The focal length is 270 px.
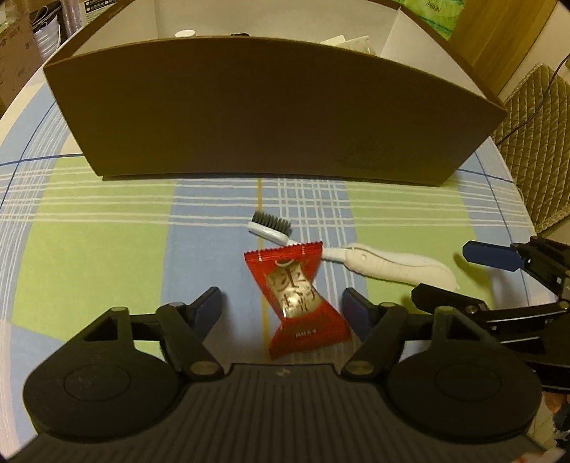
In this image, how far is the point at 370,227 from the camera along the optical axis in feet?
0.700

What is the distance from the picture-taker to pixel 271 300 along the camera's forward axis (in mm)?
160

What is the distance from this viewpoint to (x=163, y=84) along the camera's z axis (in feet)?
0.408

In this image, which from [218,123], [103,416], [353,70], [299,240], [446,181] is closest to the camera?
[103,416]

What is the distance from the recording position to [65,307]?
14.1 centimetres

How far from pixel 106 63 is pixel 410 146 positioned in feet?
0.721

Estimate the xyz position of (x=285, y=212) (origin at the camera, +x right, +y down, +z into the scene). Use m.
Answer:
(0.002, -0.012, 0.207)

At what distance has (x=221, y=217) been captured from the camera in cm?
19.7

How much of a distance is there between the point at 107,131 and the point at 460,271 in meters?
0.313

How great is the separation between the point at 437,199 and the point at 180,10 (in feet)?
1.283

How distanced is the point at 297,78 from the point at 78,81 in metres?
0.133

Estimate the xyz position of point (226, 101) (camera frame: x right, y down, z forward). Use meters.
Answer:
(-0.034, -0.076, 0.144)

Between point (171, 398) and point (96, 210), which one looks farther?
point (96, 210)

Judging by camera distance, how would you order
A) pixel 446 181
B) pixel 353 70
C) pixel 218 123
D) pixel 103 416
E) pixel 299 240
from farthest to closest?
pixel 446 181 > pixel 299 240 > pixel 218 123 > pixel 353 70 > pixel 103 416

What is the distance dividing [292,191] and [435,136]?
12.7 centimetres

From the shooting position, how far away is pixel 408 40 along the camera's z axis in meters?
0.256

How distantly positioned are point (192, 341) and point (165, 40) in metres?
0.136

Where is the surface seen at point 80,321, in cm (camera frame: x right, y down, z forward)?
(-14.4, 6.6, 14.0)

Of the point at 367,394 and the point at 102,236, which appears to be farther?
the point at 102,236

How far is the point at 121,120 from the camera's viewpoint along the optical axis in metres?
0.141

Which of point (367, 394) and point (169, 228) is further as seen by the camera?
point (169, 228)

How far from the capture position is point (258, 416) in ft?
0.148

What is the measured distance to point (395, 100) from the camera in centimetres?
14.8
